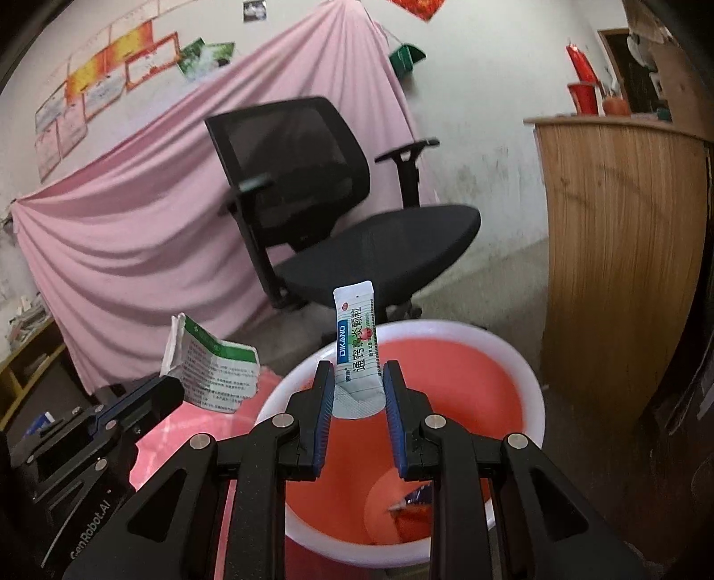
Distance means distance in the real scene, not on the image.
Between pixel <457, 274> and pixel <330, 84>, the distance is 1048 millimetres.
In camera coordinates, pixel <457, 274> has a depth of 1311 millimetres.
Of pixel <330, 84> and pixel <458, 288>, the one farther from the camera is pixel <458, 288>.
Pixel <475, 451> is at a depth of 64 millimetres.
In camera coordinates, pixel <582, 209> has a depth of 381 millimetres.
Looking at pixel <533, 216> and pixel <519, 393>, the camera sits closer to pixel <519, 393>.
The vector from pixel <475, 451> to pixel <458, 288> has a length of 1275 millimetres.
